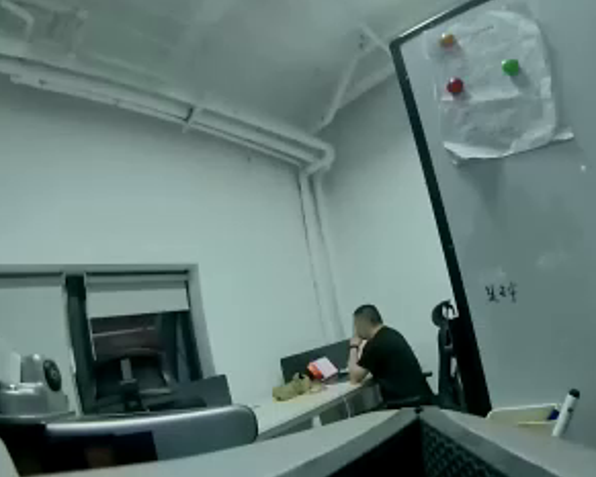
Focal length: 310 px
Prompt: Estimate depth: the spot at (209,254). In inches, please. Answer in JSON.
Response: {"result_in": 97.7}

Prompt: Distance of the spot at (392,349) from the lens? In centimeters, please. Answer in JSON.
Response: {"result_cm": 191.6}

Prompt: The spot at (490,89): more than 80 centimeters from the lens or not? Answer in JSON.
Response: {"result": false}

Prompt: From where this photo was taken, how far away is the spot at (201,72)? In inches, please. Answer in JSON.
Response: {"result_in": 110.6}

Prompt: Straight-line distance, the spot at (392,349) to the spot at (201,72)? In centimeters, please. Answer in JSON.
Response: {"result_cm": 282.9}

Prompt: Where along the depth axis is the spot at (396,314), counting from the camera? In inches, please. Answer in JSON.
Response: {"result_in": 97.8}

